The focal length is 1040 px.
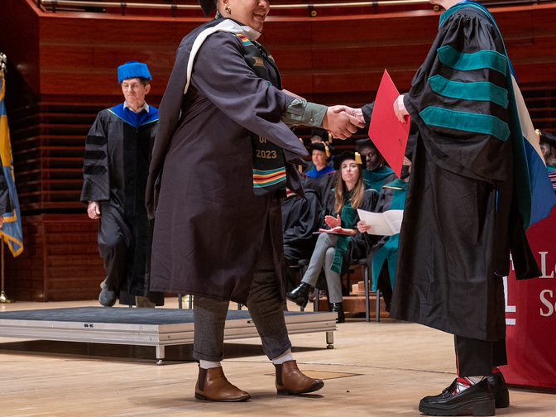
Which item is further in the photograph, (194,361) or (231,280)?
(194,361)

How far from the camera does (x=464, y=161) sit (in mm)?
3111

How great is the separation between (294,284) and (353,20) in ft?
14.6

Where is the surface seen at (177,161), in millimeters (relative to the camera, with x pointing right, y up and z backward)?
(-344, 161, -3630)

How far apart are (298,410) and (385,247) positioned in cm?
420

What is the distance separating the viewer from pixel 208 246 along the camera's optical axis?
3529 mm

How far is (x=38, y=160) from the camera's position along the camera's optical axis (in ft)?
39.1

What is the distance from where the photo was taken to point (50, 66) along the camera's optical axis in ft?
38.5

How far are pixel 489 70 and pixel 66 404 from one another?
180 centimetres

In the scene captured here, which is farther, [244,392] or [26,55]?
[26,55]

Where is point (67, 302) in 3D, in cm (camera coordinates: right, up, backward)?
(-220, -99, -1115)

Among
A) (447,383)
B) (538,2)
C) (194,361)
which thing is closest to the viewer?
(447,383)

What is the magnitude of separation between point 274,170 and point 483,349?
964 mm

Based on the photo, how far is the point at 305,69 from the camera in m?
12.1

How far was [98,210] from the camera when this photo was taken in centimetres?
678

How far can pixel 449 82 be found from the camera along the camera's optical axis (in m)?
3.18

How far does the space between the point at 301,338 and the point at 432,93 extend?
138 inches

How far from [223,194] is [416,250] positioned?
695 mm

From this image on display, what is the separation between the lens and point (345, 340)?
20.5 feet

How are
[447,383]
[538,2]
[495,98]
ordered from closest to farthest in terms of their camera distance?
[495,98] → [447,383] → [538,2]

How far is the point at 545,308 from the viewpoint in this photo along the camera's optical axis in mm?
3672

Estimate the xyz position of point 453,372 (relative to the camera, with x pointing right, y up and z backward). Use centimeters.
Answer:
(73, -68, -429)
